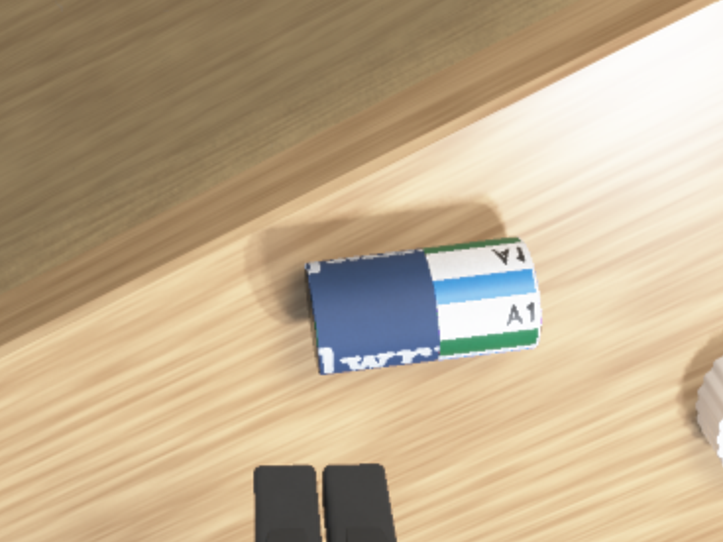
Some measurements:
(1) checking depth order, the spot at (x=36, y=313) or the spot at (x=230, y=134) nearer the camera?
Solution: spot at (x=36, y=313)
(2) How far would I have to move to get from the spot at (x=397, y=387) to the battery at pixel (x=423, y=305) in a straight line? Give it in centimetres. Leave out the unit.
Solution: 4.7
(3) Which of the battery at pixel (x=423, y=305) and the spot at (x=397, y=387) is at the greater distance from the camera?
Solution: spot at (x=397, y=387)
(4) how far the spot at (x=230, y=134) from the spot at (x=452, y=403)
Give it in centimetres. Leave out the unit.
Solution: 99.5
(5) How far is the spot at (x=452, y=403) from where the picture was taken? Give it in centimetres. Leave out the unit.
Solution: 30.5
(6) How far into the scene is the spot at (x=509, y=71), counting from the camera? Give it in centimetres. Leave out the unit.
Solution: 27.0
(7) Let me know whether the spot at (x=181, y=191) is farther from the camera than 60 cm.
Solution: yes
